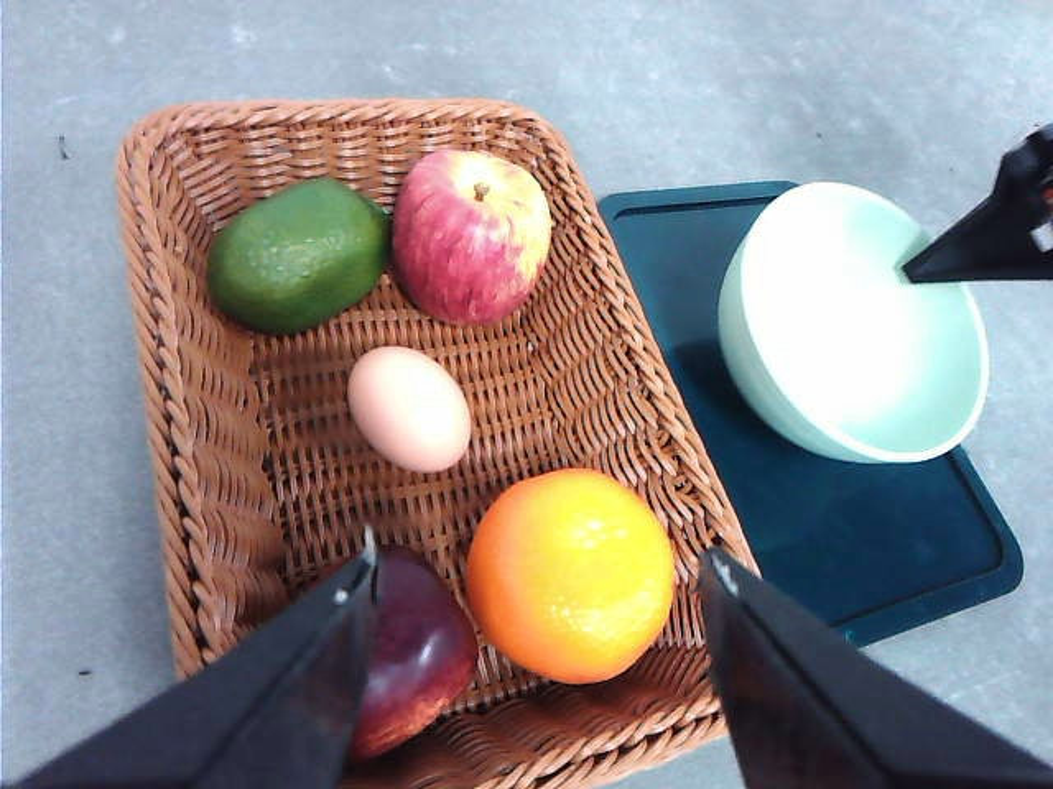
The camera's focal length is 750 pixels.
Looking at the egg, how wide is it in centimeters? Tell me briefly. Somewhere near 5.8 centimeters.
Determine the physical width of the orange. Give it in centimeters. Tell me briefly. About 7.5 centimeters across.
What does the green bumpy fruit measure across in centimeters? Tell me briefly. I'd say 5.4 centimeters.
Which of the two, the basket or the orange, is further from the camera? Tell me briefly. The basket sits farther back.
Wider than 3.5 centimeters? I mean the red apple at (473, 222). Yes
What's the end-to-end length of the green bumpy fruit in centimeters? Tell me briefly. Around 8.1 centimeters, longest side.
